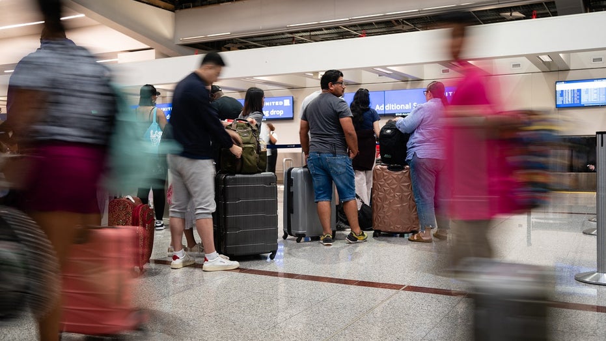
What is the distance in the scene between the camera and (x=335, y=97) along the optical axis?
209 inches

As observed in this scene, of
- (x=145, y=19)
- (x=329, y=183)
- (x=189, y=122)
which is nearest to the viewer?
(x=189, y=122)

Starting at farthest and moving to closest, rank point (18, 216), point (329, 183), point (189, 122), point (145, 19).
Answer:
point (145, 19), point (329, 183), point (189, 122), point (18, 216)

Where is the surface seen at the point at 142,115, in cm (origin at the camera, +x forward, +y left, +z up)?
(540, 161, 55)

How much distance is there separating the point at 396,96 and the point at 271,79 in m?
3.47

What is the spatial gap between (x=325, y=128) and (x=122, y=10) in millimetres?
10225

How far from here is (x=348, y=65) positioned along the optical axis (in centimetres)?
1036

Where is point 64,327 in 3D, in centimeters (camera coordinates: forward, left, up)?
(213, 94, -62)

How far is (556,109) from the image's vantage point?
1286 centimetres

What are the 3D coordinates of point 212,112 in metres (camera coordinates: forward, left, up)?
(4.00, 0.67, 0.43)

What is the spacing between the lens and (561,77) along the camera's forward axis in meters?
13.0

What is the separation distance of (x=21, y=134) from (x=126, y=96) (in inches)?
15.2

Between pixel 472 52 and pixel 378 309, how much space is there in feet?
5.26

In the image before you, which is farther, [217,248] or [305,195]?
[305,195]

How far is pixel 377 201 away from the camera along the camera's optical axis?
229 inches

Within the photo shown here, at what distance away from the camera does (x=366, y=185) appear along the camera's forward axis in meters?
6.43

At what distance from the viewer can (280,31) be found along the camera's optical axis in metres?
14.3

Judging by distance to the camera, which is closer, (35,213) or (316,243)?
(35,213)

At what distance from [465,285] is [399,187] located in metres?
2.25

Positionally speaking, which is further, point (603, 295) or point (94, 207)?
point (603, 295)

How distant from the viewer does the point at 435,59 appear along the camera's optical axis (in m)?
9.48

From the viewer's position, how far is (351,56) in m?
10.3

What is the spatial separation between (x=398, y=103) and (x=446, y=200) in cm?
1303
